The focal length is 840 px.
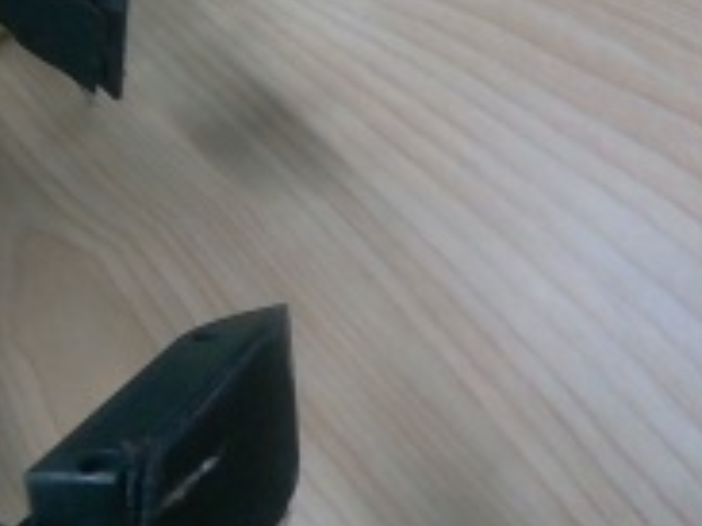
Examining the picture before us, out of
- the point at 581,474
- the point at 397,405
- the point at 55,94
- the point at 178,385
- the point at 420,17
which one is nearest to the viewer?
the point at 178,385

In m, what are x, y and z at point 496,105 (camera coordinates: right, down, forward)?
(0.033, -0.036, 0.189)

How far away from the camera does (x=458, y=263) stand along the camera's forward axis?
164mm

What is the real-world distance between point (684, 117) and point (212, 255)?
0.105 meters

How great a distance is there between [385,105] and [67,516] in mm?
148

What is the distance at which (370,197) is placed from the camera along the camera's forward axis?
0.603ft

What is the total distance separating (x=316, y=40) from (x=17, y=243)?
87 mm

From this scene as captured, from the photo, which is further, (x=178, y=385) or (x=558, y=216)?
(x=558, y=216)

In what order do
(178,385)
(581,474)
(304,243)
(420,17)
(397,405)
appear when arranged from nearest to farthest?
(178,385), (581,474), (397,405), (304,243), (420,17)

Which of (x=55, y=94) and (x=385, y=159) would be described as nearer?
(x=385, y=159)

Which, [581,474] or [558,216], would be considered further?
[558,216]

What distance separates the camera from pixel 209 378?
80 mm

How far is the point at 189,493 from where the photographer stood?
0.073m

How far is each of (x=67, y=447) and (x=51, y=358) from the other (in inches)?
4.68

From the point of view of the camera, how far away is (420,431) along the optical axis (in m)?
0.144

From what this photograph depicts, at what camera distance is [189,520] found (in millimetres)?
73

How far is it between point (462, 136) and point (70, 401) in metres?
0.096

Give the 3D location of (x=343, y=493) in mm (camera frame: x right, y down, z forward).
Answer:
(-1, 39, 142)

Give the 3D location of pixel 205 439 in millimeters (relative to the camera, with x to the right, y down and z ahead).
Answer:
(-12, 16, 76)

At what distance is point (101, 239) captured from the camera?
202 millimetres

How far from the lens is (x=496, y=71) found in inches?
7.73

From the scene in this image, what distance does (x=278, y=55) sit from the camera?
22.7 cm

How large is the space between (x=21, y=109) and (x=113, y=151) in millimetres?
39
